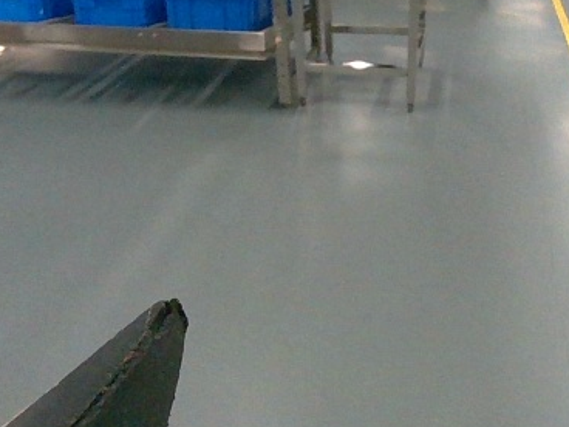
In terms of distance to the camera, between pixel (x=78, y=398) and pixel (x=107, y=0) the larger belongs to pixel (x=107, y=0).
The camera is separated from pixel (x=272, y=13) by 2.57 metres.
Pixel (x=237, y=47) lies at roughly 2.42 metres from the camera.
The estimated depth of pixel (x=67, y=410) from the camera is 0.08 metres.
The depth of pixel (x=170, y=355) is 0.10 metres.
